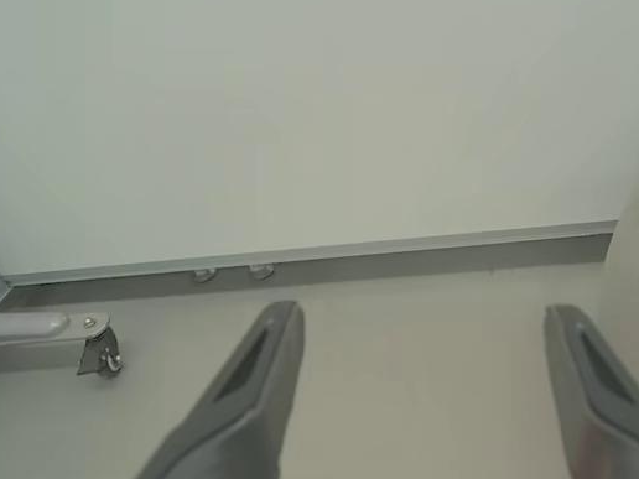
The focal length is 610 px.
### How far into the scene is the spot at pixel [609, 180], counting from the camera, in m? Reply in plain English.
From where the picture was taken, the spot at pixel [609, 180] is about 0.681 m away.

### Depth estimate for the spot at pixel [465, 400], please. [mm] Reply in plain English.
In this image, the depth of the spot at pixel [465, 400] is roughly 644 mm.

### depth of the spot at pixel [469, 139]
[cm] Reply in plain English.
The spot at pixel [469, 139] is at a depth of 68.6 cm.

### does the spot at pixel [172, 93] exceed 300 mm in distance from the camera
yep

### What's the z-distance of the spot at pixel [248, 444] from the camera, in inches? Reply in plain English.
From where the picture was taken, the spot at pixel [248, 444] is about 3.4 in away.

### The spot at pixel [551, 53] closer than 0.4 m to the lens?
nope

